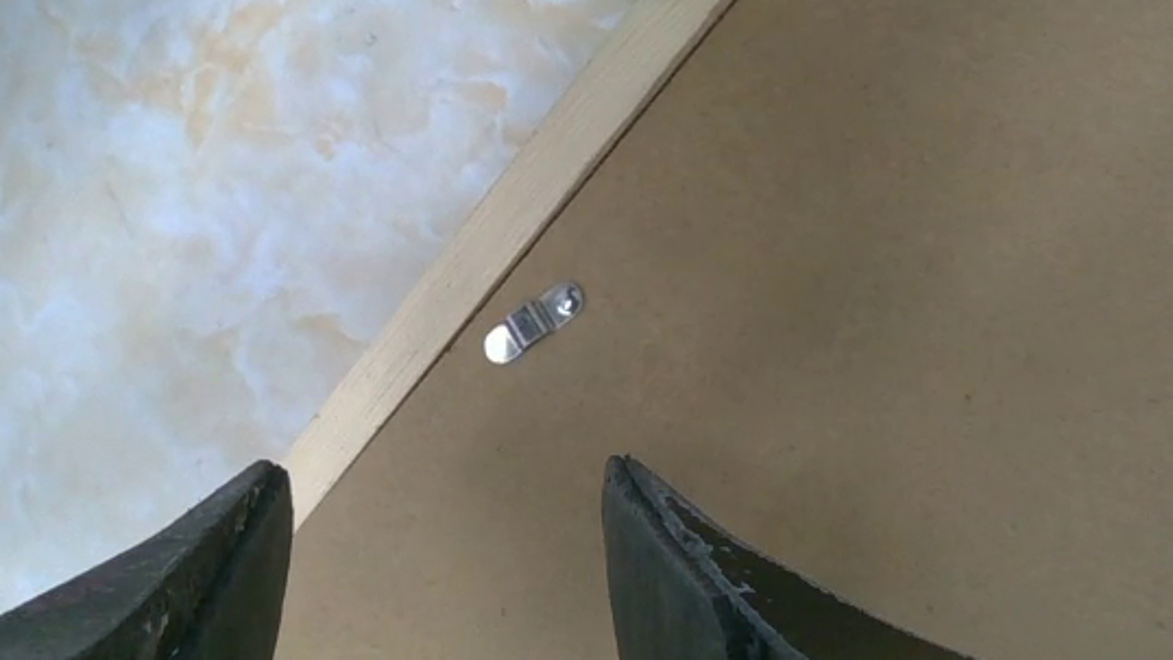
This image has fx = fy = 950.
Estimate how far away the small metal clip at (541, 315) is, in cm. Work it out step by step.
Physical size ≈ 2.3 cm
Edge pixels: (486, 354), (579, 290)
Apparent size = √((579 − 486)² + (354 − 290)²) = 113 px
Depth = focal length × physical size ÷ apparent size = 950 × 2.3 ÷ 113 = 19.3 cm
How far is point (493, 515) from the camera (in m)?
0.194
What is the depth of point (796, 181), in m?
0.175
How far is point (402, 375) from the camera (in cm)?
20.6
